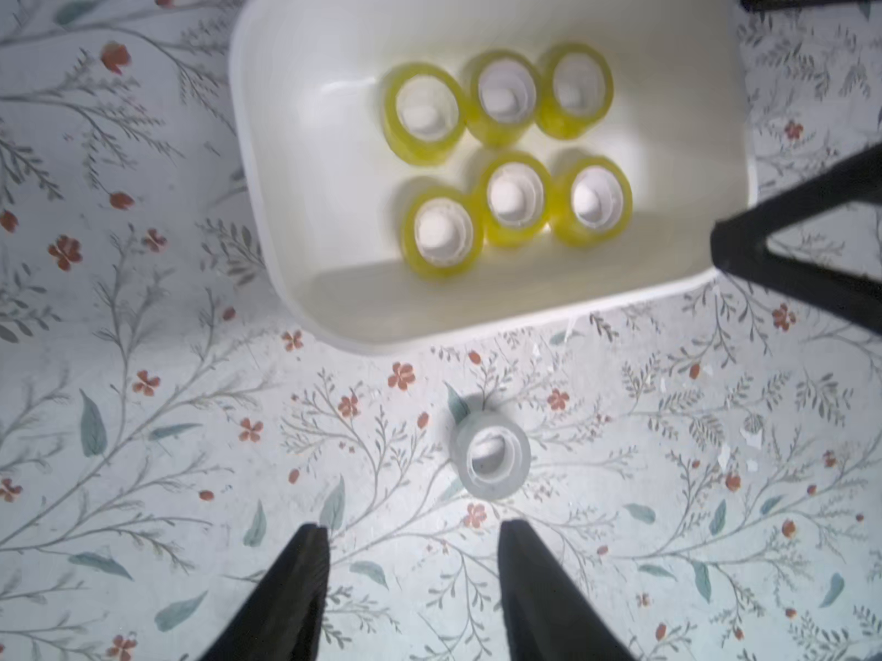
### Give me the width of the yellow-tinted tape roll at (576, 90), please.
0.046 m.

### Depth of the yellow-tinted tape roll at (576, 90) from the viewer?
0.231 m.

